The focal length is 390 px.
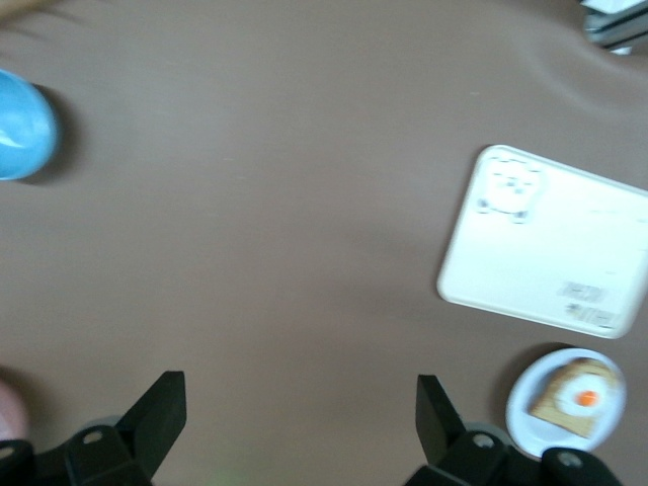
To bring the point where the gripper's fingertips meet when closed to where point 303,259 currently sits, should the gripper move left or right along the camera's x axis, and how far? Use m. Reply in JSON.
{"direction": "left", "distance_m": 0.027}

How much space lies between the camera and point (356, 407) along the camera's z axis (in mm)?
684

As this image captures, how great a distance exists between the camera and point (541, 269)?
67.8cm

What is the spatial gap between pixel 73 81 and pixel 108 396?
474 mm

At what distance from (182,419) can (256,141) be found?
0.485 meters

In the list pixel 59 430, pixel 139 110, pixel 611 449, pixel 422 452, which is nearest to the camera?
pixel 139 110

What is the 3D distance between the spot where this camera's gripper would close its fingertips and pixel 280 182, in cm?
46.3

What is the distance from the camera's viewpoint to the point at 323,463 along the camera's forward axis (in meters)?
0.695

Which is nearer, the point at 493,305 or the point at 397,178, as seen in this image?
the point at 397,178

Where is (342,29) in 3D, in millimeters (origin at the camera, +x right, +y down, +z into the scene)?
(22, -315, 564)

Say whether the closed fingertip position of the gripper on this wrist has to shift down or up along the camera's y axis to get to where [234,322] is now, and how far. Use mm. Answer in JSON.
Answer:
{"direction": "down", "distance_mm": 57}

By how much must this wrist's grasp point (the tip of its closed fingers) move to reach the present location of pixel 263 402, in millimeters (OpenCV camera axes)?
(-96, 199, 494)

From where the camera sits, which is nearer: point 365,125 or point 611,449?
point 365,125

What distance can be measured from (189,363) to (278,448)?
0.713ft

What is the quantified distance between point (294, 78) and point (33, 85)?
13.88 inches

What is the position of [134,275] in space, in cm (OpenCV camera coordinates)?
(-29.3, 4.3, 59.2)

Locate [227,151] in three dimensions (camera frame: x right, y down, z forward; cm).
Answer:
(-14.7, -14.1, 57.6)

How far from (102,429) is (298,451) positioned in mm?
652

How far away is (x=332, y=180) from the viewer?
0.604 meters

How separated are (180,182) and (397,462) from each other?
2.016ft

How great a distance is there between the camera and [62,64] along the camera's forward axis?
0.527 m

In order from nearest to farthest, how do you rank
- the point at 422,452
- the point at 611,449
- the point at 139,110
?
the point at 139,110, the point at 422,452, the point at 611,449

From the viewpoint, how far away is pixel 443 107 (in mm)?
604

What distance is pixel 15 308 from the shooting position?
578 mm

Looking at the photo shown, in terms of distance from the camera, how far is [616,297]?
707 mm

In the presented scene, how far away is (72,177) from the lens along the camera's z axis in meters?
0.555

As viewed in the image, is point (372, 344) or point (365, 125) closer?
point (365, 125)
